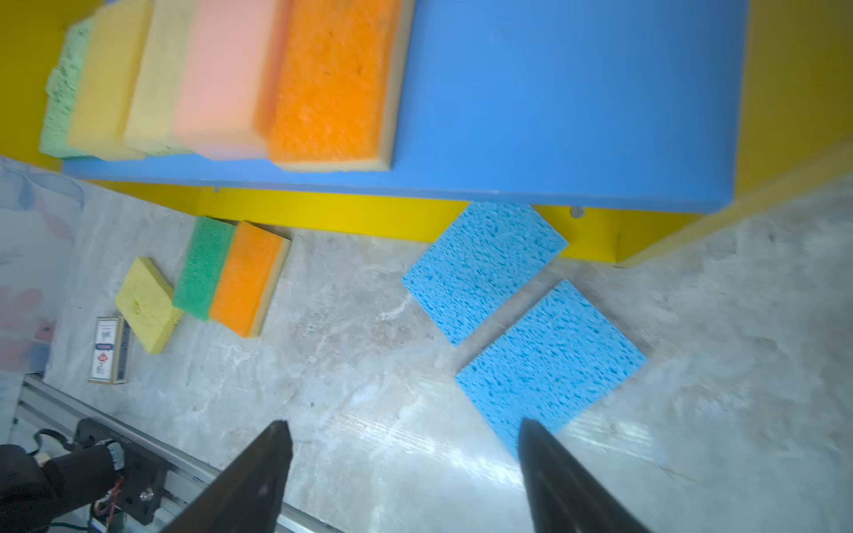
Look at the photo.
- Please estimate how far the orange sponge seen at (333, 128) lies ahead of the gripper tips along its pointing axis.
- Looks like 9.8 centimeters.
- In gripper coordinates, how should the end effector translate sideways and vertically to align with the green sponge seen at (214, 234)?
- It's 23.5 centimeters left and 4.9 centimeters down in the gripper's frame.
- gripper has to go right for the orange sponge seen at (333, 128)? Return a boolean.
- False
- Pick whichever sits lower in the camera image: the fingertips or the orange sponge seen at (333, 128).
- In the camera image, the fingertips appear lower than the orange sponge seen at (333, 128).
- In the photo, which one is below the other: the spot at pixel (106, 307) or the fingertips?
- In the photo, the fingertips are below the spot at pixel (106, 307).
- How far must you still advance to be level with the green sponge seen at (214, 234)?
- 29.7 centimeters from the fingertips.
